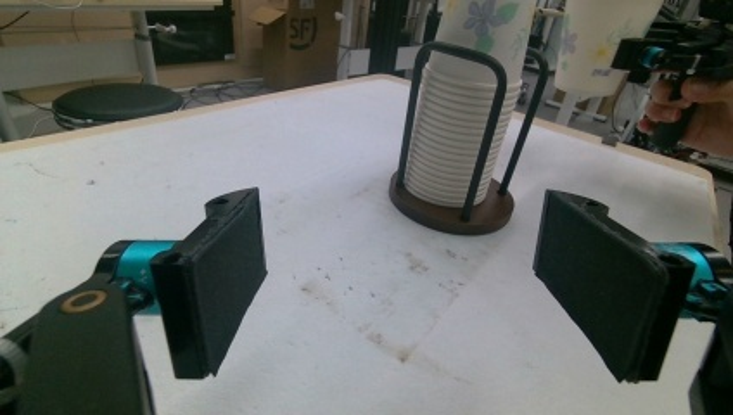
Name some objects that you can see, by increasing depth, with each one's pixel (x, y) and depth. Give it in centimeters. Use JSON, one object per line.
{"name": "black wire cup holder", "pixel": [495, 211], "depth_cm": 30.6}
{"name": "black round stool", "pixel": [101, 104], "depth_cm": 98.9}
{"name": "brown cardboard box", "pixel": [299, 37], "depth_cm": 253.7}

